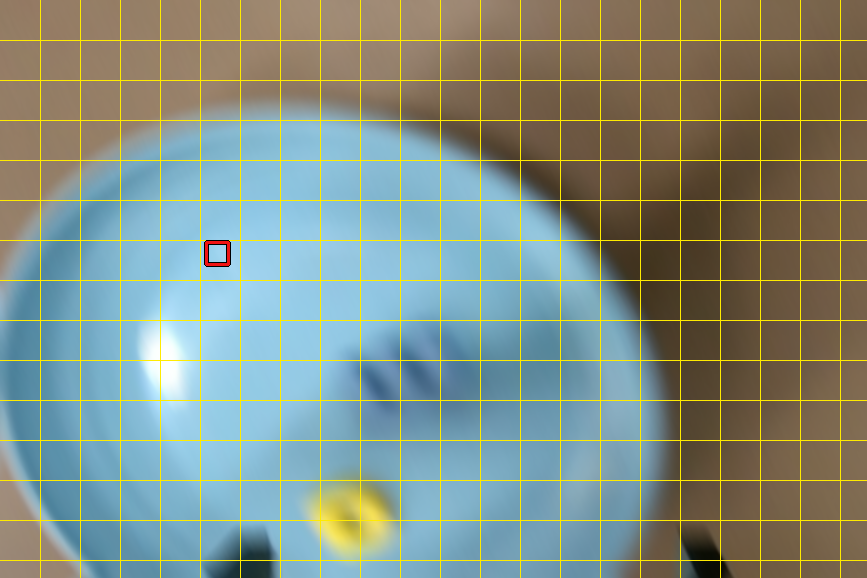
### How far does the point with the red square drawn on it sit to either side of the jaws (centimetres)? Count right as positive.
-8.0

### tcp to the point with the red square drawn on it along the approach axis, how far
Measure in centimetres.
4.4

